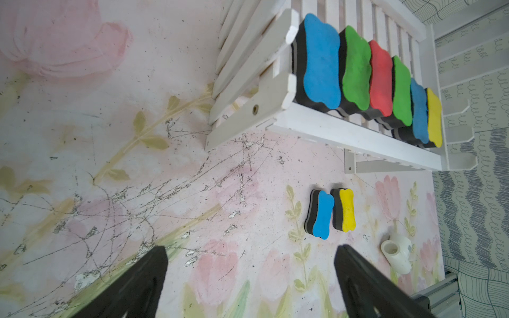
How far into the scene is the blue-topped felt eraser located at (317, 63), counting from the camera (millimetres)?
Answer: 136 mm
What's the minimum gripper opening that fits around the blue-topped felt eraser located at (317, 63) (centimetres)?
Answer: 3.8 cm
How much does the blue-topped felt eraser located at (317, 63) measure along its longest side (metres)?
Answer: 0.072 m
